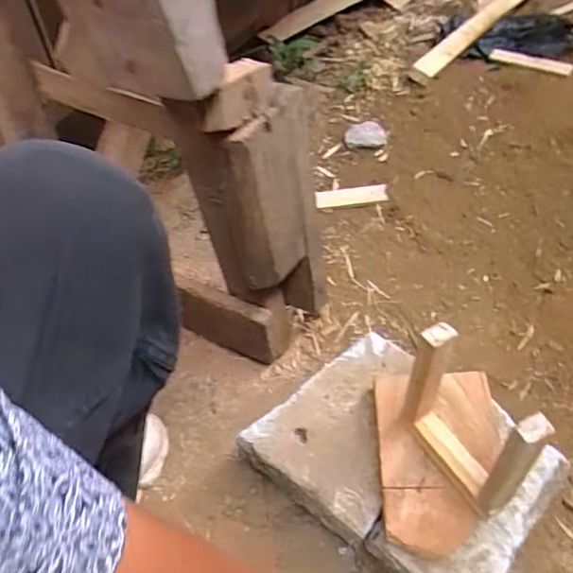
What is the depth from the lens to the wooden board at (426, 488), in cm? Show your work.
Edges: (407, 375), (421, 556)
Real size across the line of sight: about 18.4 cm
Apparent size = sqrt((421 - 407)^2 + (556 - 375)^2) = 182 px
Focal length: about 550 px
Distance = focal length * real size / apparent size = 550 * 18.4 / 182 = 55.6 cm
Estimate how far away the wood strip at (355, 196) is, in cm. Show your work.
Edges: (315, 201), (387, 193)
Real size across the line of sight: about 12.8 cm
Apparent size = sqrt((387 - 315)^2 + (201 - 193)^2) = 72 px
Distance = focal length * real size / apparent size = 550 * 12.8 / 72 = 97.8 cm
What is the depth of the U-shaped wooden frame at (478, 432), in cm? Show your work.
Edges: (419, 337), (540, 453)
Real size across the line of sight: about 14.9 cm
Apparent size = sqrt((540 - 419)^2 + (453 - 337)^2) = 168 px
Distance = focal length * real size / apparent size = 550 * 14.9 / 168 = 48.8 cm
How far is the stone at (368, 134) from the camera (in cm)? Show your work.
Edges: (343, 135), (388, 135)
Real size across the line of sight: about 8.8 cm
Apparent size = 388 - 343 = 45 px
Distance = focal length * real size / apparent size = 550 * 8.8 / 45 = 107.6 cm
